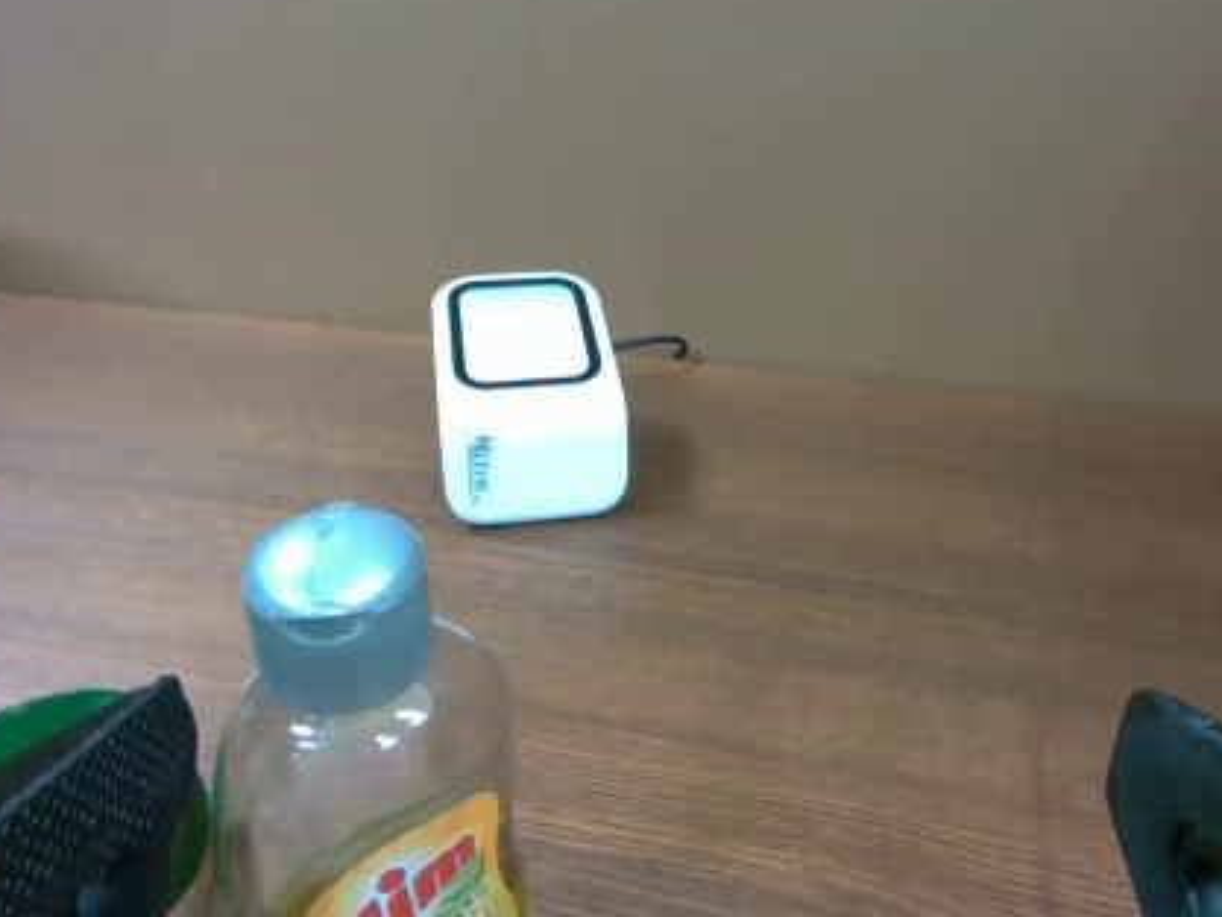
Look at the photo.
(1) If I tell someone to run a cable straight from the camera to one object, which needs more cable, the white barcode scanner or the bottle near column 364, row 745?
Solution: the white barcode scanner
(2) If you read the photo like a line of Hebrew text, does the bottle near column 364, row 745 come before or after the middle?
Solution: after
